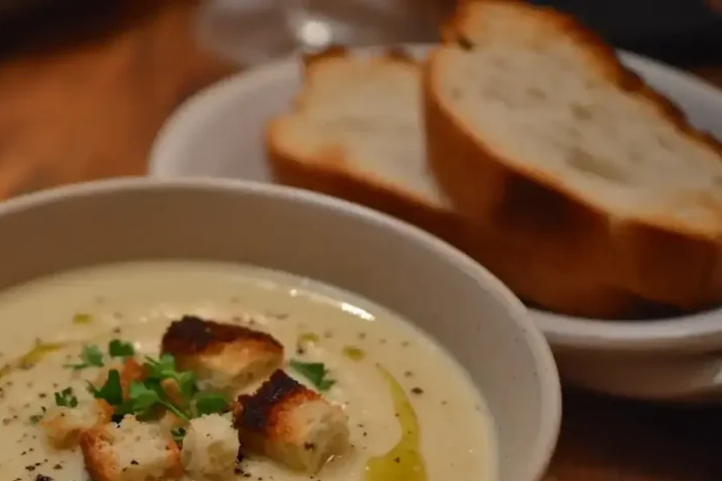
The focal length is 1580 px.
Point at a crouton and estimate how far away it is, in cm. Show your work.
Location: (221, 352)
Opposite edges: (162, 340), (280, 363)
Size in the image = sqrt((280 - 162)^2 + (363 - 340)^2) = 120 px
Real size: about 2.7 cm
Depth = focal length * real size / size in the image = 1580 * 2.7 / 120 = 35.5 cm
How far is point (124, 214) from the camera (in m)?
0.387
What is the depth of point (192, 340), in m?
0.351
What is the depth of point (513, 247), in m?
0.434
